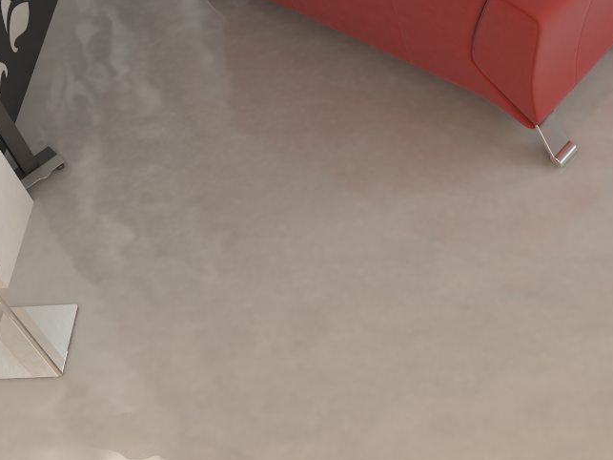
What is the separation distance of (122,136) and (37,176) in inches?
14.6

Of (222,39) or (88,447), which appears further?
(222,39)

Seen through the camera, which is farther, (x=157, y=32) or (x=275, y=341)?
(x=157, y=32)

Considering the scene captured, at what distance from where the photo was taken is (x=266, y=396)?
263cm

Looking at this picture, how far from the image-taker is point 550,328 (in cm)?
262

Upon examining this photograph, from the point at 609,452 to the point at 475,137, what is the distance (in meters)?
1.25

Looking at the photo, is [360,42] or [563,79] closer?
[563,79]

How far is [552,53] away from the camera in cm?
271

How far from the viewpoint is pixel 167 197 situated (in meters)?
3.20

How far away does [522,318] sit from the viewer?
2.65 m

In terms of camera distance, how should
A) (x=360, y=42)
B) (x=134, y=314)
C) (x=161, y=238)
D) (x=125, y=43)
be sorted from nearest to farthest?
(x=134, y=314) < (x=161, y=238) < (x=360, y=42) < (x=125, y=43)

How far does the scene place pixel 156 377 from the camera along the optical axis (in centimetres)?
273

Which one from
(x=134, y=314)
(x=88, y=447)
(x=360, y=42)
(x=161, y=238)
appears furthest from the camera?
(x=360, y=42)

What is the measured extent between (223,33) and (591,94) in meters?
1.59

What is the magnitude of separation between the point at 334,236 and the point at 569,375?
909 millimetres

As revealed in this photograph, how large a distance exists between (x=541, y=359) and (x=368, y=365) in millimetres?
522

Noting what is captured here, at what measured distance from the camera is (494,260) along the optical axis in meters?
2.80

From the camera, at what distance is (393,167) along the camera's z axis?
3.11m

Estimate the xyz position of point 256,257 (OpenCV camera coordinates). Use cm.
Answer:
(-17, 9, 296)

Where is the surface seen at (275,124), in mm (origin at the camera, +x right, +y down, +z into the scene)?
(-121, -418, 3341)

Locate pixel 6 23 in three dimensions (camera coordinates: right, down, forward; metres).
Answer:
(-1.28, -0.88, 3.57)

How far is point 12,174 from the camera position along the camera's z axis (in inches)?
124

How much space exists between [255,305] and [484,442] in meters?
0.87
